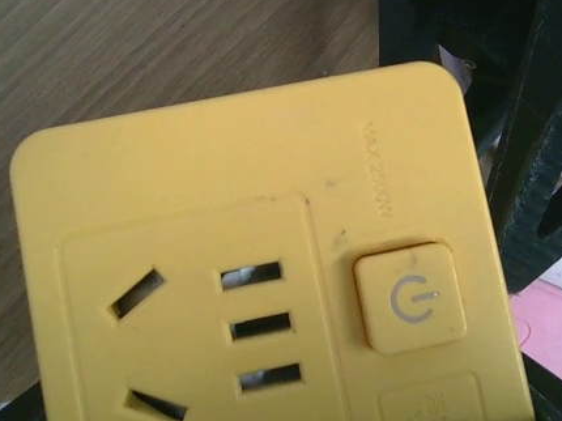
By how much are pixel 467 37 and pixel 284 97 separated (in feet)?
0.344

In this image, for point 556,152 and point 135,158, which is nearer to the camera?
point 135,158

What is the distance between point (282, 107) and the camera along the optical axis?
63mm

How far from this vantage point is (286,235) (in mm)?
62

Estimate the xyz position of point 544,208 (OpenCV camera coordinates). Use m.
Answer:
(0.057, 0.000, 0.108)

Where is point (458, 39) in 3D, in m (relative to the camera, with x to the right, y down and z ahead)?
(0.053, -0.051, 0.148)

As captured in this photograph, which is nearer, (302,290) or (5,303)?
(302,290)

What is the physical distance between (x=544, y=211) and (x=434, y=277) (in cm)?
6.1

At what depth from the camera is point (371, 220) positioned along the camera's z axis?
63 mm

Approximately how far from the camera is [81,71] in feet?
0.534

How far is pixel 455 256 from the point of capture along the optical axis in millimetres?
63

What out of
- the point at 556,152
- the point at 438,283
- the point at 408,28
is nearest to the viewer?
the point at 438,283

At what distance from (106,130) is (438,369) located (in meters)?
0.050

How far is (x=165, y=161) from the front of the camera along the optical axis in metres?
0.062

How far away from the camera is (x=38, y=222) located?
62mm

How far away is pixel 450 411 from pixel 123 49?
5.84 inches

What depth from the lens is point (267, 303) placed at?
62mm

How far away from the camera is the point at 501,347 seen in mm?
63

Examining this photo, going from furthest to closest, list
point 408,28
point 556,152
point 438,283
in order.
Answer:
point 408,28 → point 556,152 → point 438,283

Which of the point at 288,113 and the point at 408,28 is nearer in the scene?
the point at 288,113

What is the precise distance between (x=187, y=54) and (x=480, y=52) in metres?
0.094

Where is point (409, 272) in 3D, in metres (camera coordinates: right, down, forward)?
(0.015, 0.007, 0.061)
